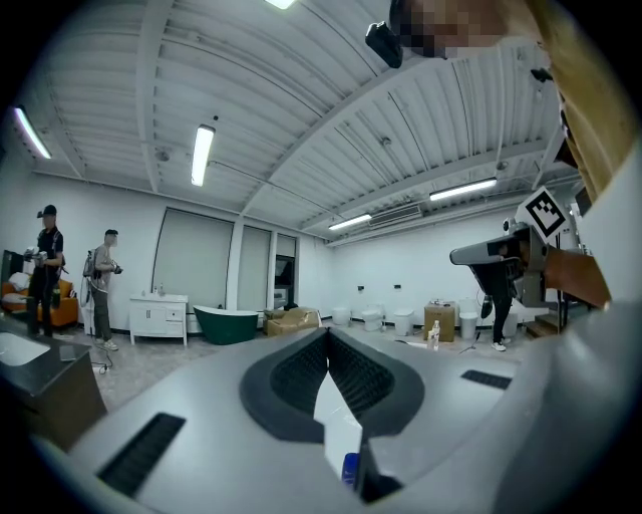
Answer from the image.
Would you say pixel <219, 308> or pixel <328, 154> is farther from the camera? Return JSON.
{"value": "pixel <219, 308>"}
Need the farther of pixel <312, 305> and pixel <236, 322> from the camera. Return JSON.
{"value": "pixel <312, 305>"}
which is nearer, pixel <255, 306> or pixel <243, 156>
Return JSON.
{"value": "pixel <243, 156>"}
What distance is pixel <305, 269> from the camera at (m)? Return JSON.
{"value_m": 4.39}
